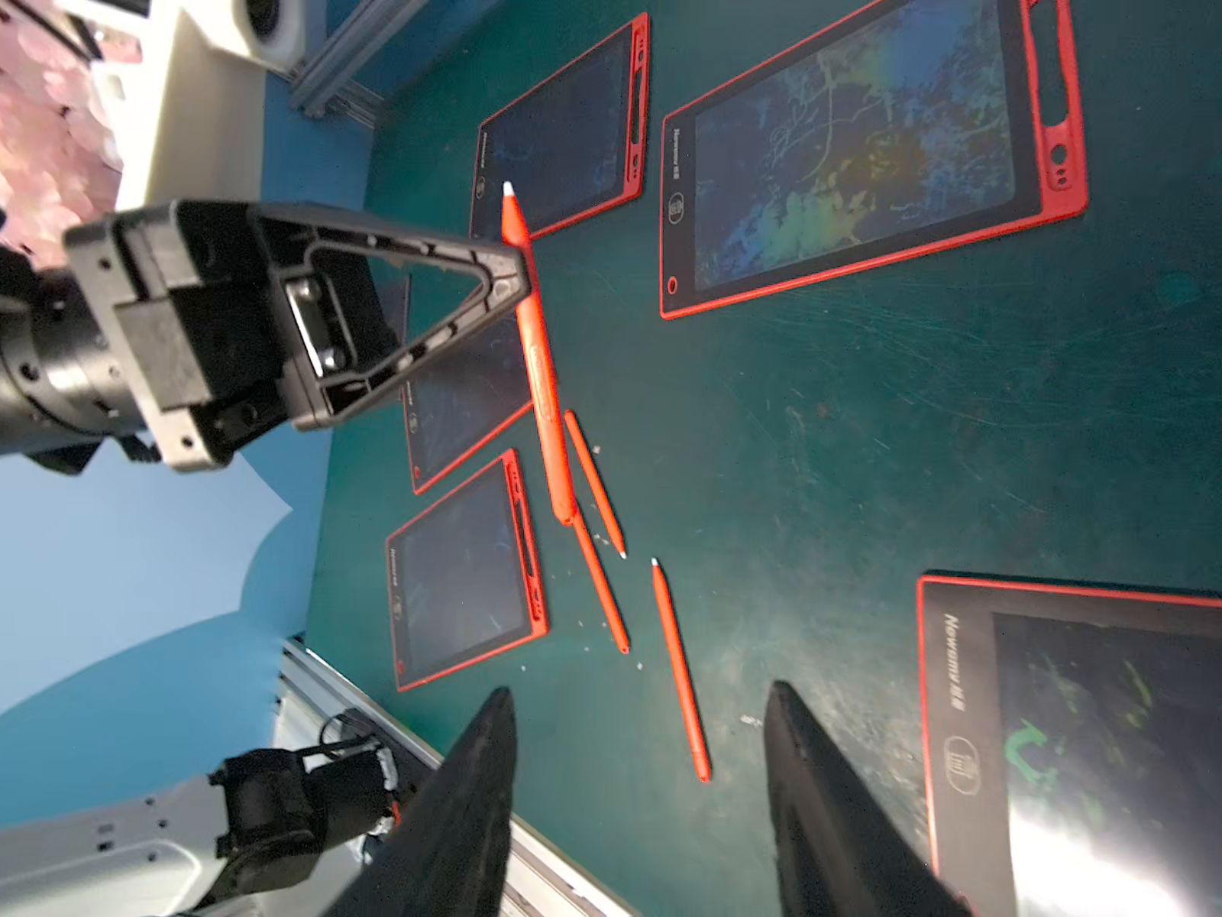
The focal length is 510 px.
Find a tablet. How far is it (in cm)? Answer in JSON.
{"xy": [880, 150], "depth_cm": 27.8}
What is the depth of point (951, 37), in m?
0.26
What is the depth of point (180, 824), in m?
0.35
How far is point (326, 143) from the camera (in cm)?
69.3
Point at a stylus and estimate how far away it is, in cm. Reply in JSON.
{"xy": [585, 460], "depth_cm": 38.2}
